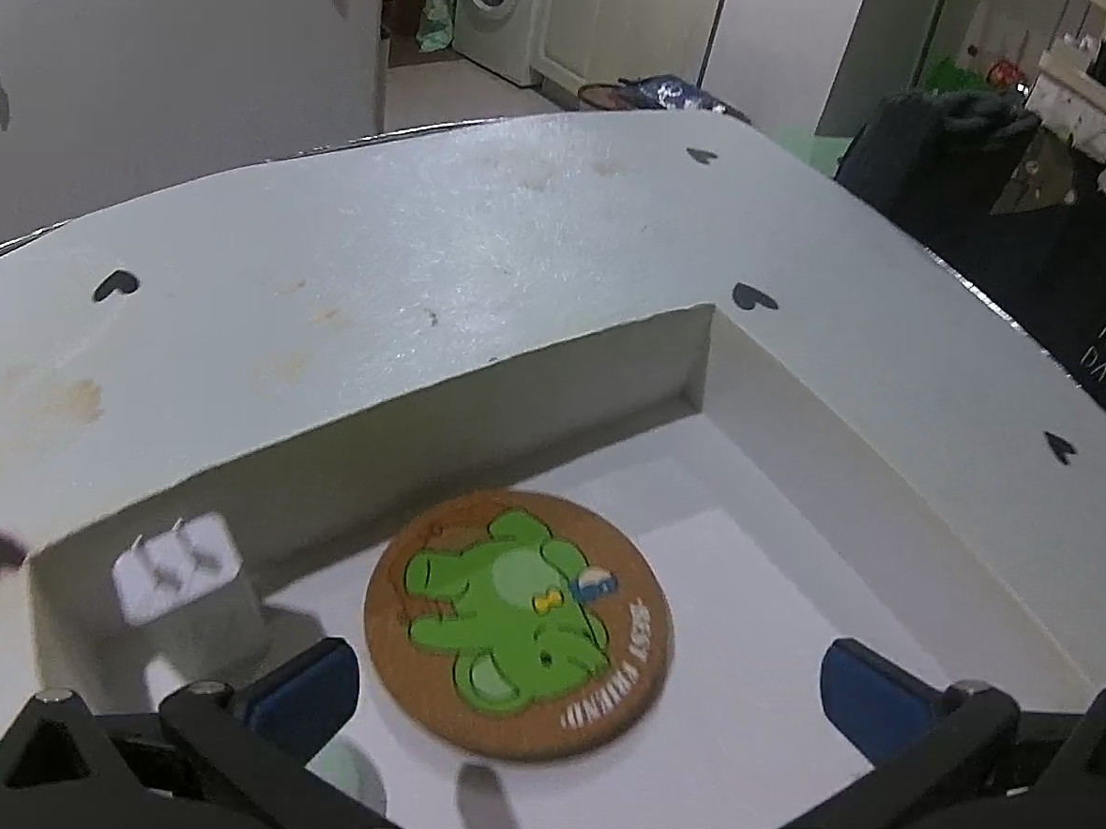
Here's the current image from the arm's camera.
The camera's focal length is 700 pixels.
Which direction, left or right, would you tug the white shallow box at 780,540 to get it farther from the middle of the image? Answer: Right
Suppose the white shallow box at 780,540 and a cup placed at the exact middle of the image trade positions. Which way does the white shallow box at 780,540 travel, left or right? Answer: Left
